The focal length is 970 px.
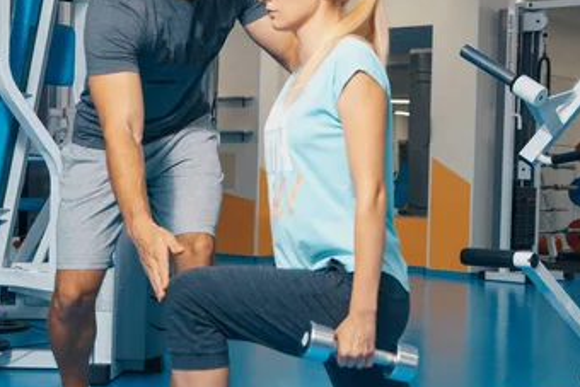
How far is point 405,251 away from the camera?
8727 millimetres

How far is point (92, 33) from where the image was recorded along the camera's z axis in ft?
7.20

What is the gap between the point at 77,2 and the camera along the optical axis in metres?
3.82

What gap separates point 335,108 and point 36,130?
1.97 metres

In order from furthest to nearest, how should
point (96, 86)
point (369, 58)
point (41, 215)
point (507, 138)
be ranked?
point (507, 138) > point (41, 215) > point (96, 86) > point (369, 58)

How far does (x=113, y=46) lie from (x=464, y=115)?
20.1ft

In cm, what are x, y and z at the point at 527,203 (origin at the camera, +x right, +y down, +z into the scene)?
(185, 8, 748)

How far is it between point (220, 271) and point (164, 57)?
0.76 metres

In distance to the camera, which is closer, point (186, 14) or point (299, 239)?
point (299, 239)

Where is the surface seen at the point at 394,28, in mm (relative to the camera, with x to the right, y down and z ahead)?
(1003, -1580, 9246)

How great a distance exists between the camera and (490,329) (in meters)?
4.93

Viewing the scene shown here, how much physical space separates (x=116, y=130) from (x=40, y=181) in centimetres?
937

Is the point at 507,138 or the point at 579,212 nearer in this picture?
the point at 507,138

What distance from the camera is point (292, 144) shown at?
1784mm

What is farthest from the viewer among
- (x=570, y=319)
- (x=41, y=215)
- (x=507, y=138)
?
(x=507, y=138)

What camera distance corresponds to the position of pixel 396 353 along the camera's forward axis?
5.66ft

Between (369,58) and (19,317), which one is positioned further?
(19,317)

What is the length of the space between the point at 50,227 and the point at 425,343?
1.78 m

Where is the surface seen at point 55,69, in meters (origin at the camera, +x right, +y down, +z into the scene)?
(-0.89, -0.47, 3.74)

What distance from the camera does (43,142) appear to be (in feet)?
11.4

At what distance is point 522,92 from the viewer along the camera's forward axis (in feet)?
10.4

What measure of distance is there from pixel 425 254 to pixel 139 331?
5208mm

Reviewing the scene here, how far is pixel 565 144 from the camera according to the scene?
40.4 feet
